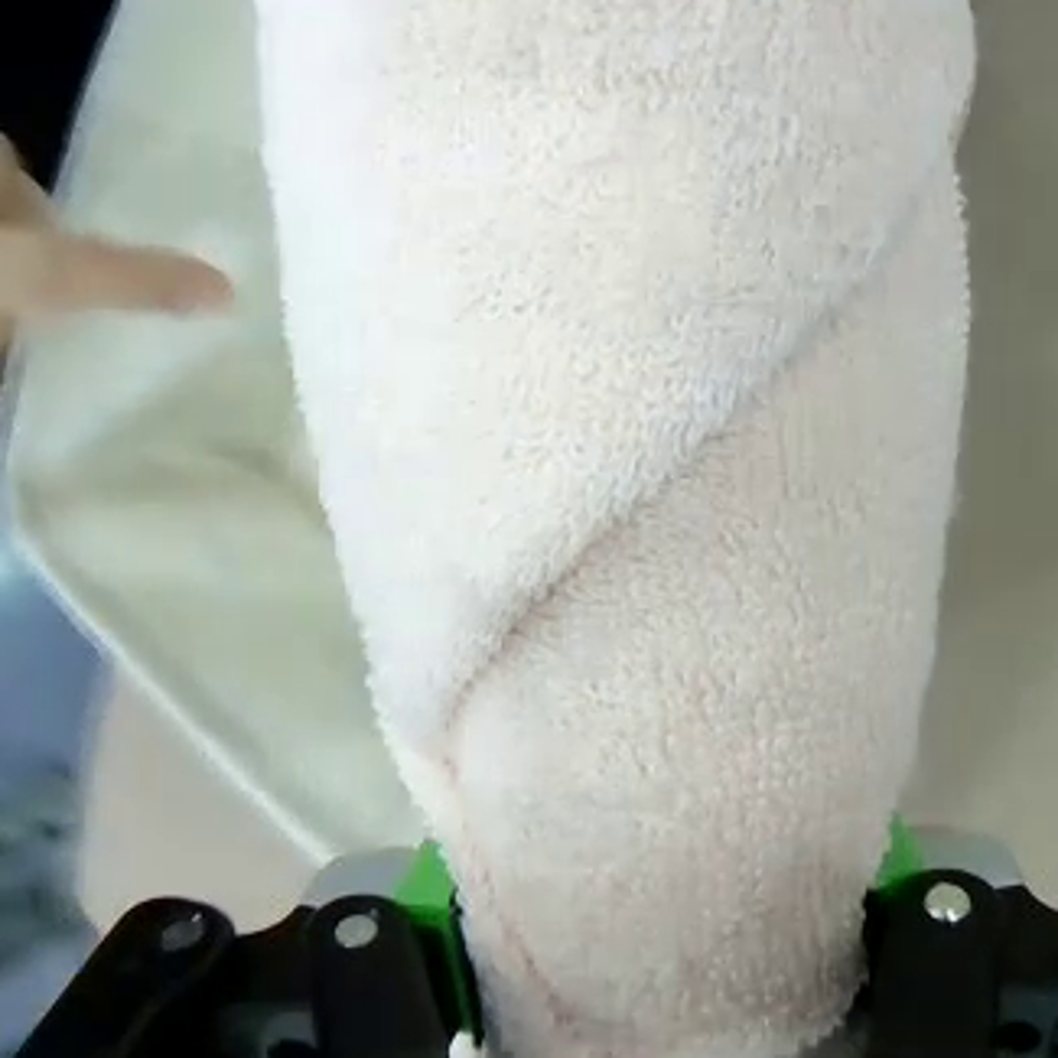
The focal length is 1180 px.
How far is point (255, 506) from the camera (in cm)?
43.7
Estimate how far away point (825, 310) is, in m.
0.092
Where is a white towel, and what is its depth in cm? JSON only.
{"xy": [616, 43], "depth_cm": 8.2}
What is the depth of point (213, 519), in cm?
41.5
